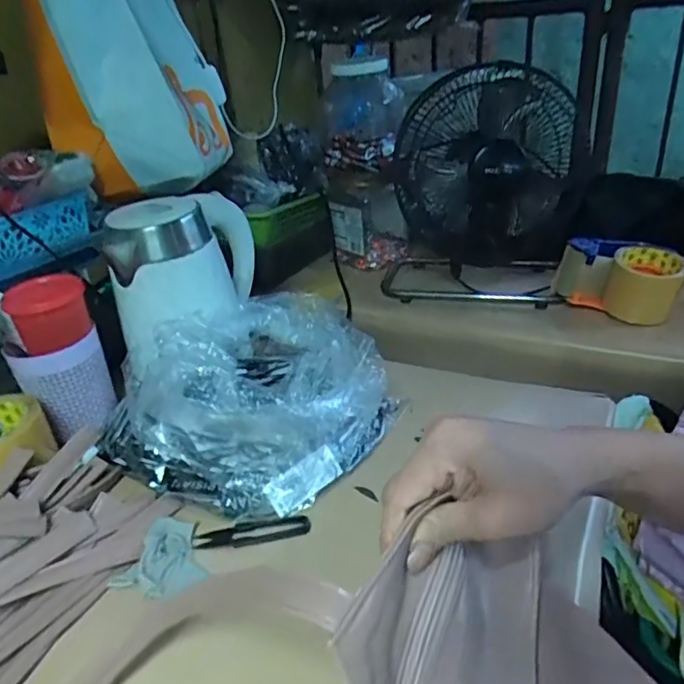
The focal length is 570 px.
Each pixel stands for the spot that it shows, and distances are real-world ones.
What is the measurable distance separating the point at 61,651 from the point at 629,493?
0.40 metres

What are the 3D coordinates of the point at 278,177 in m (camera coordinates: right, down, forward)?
(-0.114, -0.296, 1.031)

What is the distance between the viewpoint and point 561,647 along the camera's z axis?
0.37 metres

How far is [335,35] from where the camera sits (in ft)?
3.87

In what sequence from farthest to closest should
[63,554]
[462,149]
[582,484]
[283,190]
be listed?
[283,190]
[462,149]
[63,554]
[582,484]

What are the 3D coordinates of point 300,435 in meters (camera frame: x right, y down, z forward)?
(-0.035, 0.080, 0.493)

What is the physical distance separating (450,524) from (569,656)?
0.507ft

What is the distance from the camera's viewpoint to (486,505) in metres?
0.30

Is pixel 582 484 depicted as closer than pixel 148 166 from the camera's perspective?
Yes

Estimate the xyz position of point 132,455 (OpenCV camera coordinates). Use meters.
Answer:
(-0.199, 0.107, 0.544)

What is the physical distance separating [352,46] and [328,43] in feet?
0.18

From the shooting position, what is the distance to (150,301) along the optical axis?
2.076 ft

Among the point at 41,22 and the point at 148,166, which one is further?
the point at 148,166

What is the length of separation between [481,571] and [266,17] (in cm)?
100.5

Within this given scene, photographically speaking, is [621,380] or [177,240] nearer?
[177,240]

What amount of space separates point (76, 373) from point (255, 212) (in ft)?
1.59

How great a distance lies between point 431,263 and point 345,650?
0.82 metres

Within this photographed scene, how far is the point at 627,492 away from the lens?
315 mm

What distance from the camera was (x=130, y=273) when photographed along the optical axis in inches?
24.97

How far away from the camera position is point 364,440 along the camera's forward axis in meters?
0.58

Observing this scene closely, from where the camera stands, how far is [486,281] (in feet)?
3.03

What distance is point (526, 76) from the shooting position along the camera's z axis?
2.603 ft

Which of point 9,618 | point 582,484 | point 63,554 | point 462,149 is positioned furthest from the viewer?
point 462,149
